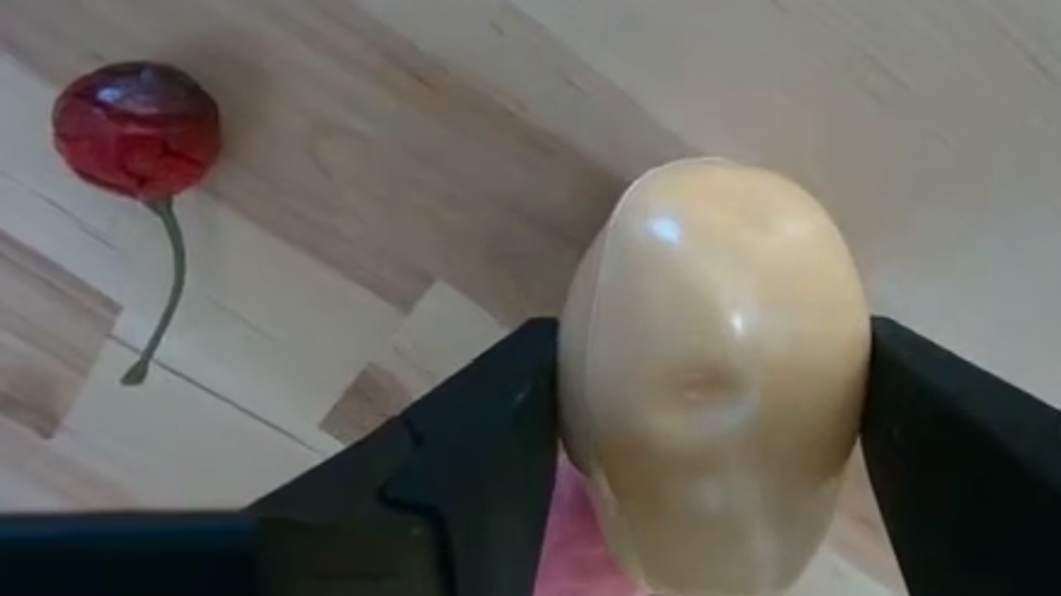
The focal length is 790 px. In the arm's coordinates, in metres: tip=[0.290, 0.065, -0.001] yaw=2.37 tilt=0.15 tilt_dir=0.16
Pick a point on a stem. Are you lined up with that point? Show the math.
Stem: pixel (178, 260)
Spot straight below the gripper: (723, 360)
Offset right in the image ≈ -0.093 m
Offset up in the image ≈ 0.002 m
Image right, in the arm's axes = (cos(yaw), sin(yaw)) = (cos(2.37), sin(2.37)) = (-0.717, 0.697)
Image up, in the arm's axes = (-sin(yaw), cos(yaw)) = (-0.697, -0.717)
Move = offset right · image right + offset up · image up = -0.093 · (-0.717, 0.697) + 0.002 · (-0.697, -0.717) = (0.065, -0.066) m
Goal = tip + move = (0.290, 0.065) + (0.065, -0.066) = (0.355, -0.001) m
Length of the move = √(0.065² + (-0.066)²) = 0.093 m
Lined up (within 0.02 m)? 0.093 ≥ 0.02, so no
